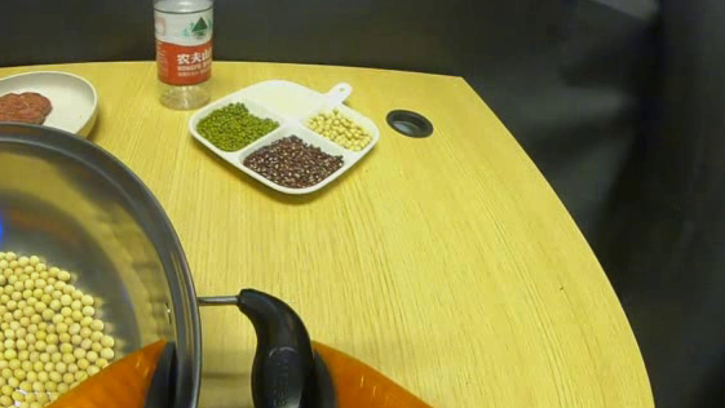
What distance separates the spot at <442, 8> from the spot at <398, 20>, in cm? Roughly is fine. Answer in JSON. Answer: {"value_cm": 7}
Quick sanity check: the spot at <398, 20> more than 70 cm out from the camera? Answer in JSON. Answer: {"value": false}
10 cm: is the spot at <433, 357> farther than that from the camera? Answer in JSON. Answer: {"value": true}
